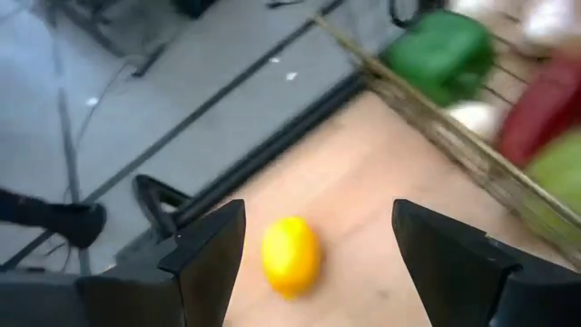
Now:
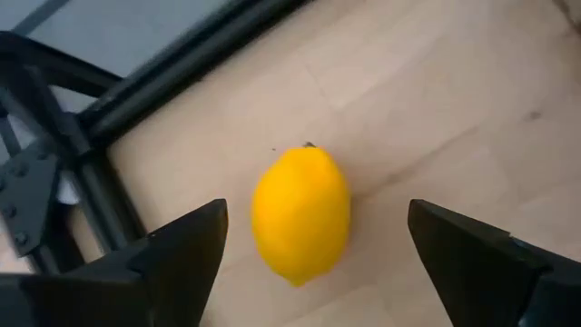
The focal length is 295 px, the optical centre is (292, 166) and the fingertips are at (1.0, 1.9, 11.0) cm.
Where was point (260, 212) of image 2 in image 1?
[266, 251]
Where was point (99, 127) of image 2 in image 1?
[181, 219]
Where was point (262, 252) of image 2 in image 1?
[267, 275]
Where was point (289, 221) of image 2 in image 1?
[280, 254]
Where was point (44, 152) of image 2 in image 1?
[152, 234]
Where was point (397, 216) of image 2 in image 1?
[349, 260]
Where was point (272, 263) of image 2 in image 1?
[273, 282]
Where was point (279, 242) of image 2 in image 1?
[275, 266]
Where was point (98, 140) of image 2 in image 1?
[180, 227]
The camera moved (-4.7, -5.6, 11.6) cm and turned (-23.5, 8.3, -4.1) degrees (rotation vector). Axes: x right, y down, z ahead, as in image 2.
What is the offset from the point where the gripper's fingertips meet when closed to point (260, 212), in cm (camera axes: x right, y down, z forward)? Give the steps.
In image 1: (266, 251)
Lens distortion: small
With the camera's turn undone = (266, 251) rotated by (23.5, -8.3, 4.1) degrees = (221, 124)
Disparity in y = 124 − 212 = -88 px
Pixels from centre = 124 − 166 = -42 px
Depth = (focal length × move down − pixels from centre × move ahead) ÷ disparity = (295 × (-5.6) − (-42) × 11.6) ÷ (-88) = (-1652 − (-487.2)) ÷ (-88) = -1164.8 ÷ (-88) = 13.2 cm
Right of the camera = (x − centre x) × depth ÷ focal length = (260 − 292) × 13.2 ÷ 295 = -1.4 cm
Down from the camera = (y − centre y) × depth ÷ focal length = (212 − 166) × 13.2 ÷ 295 = 2.1 cm
Offset = (right, down, depth) − fingertips = (-1.4, 2.1, 13.2) − (1.0, 1.9, 11.0) = (-2.4, 0.2, 2.2) cm
Between the fingers? no
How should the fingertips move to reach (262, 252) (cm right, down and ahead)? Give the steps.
In image 1: (267, 275)
Lens distortion: small
With the camera's turn undone = (267, 275) rotated by (23.5, -8.3, 4.1) degrees = (222, 147)
Disparity in y = 147 − 252 = -105 px
Pixels from centre = 147 − 166 = -19 px
Depth = (focal length × move down − pixels from centre × move ahead) ÷ disparity = (295 × (-5.6) − (-19) × 11.6) ÷ (-105) = (-1652 − (-220.4)) ÷ (-105) = -1431.6 ÷ (-105) = 13.6 cm
Right of the camera = (x − centre x) × depth ÷ focal length = (262 − 292) × 13.6 ÷ 295 = -1.4 cm
Down from the camera = (y − centre y) × depth ÷ focal length = (252 − 166) × 13.6 ÷ 295 = 4.0 cm
Offset = (right, down, depth) − fingertips = (-1.4, 4.0, 13.6) − (1.0, 1.9, 11.0) = (-2.4, 2.1, 2.6) cm
Between the fingers? no
